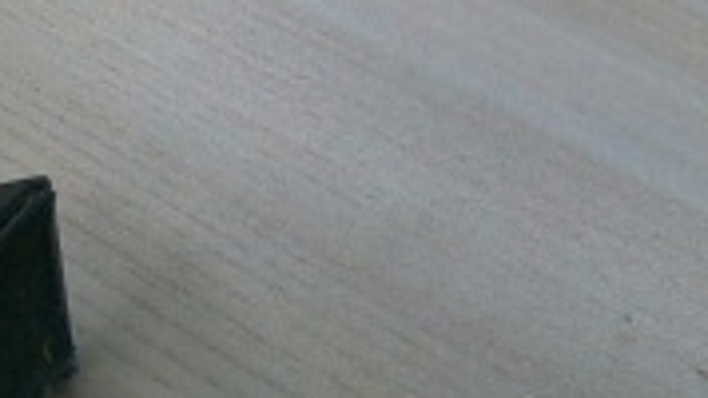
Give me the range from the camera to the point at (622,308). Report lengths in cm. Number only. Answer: 9.9
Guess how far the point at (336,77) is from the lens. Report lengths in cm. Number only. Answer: 11.4
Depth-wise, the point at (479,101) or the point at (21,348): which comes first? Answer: point at (21,348)
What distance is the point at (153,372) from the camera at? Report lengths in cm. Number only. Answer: 9.9
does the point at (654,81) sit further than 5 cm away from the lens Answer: Yes
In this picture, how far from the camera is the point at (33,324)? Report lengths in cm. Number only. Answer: 8.0
